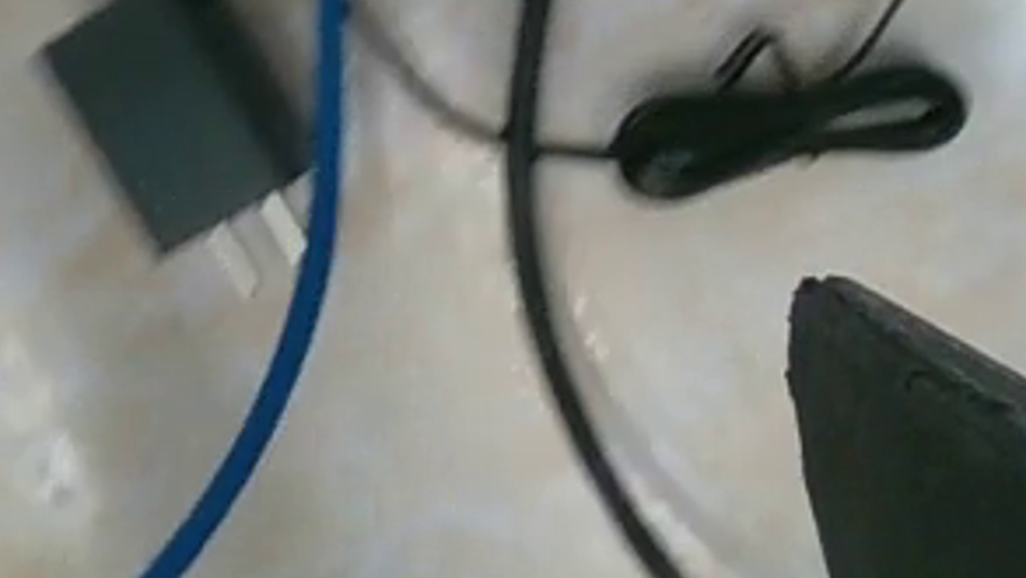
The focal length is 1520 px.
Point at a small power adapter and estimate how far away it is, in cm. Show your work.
Location: (159, 68)
Edges: (89, 134), (273, 77)
Size in the image = √((273 - 89)² + (134 - 77)²) = 193 px
True size ≈ 3.8 cm
Depth = focal length × true size / size in the image = 1520 × 3.8 / 193 = 29.9 cm
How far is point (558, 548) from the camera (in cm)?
31.9
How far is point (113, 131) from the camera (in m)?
0.296
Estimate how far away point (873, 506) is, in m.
0.124
